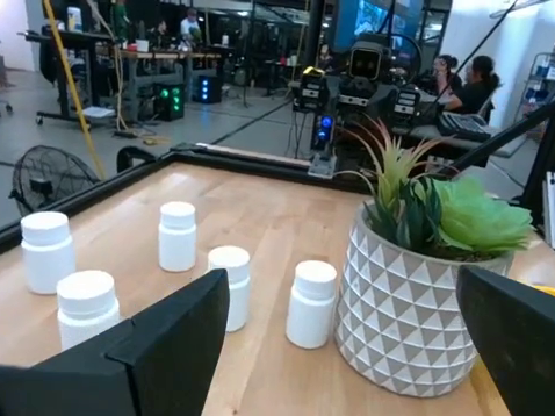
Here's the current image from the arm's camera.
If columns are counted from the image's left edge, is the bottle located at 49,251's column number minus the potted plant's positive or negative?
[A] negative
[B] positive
[A]
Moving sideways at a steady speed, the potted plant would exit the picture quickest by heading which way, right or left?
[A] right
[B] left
[A]
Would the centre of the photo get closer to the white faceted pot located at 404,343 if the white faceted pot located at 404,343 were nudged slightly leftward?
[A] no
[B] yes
[B]
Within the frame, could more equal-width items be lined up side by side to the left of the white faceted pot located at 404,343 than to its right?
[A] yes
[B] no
[A]
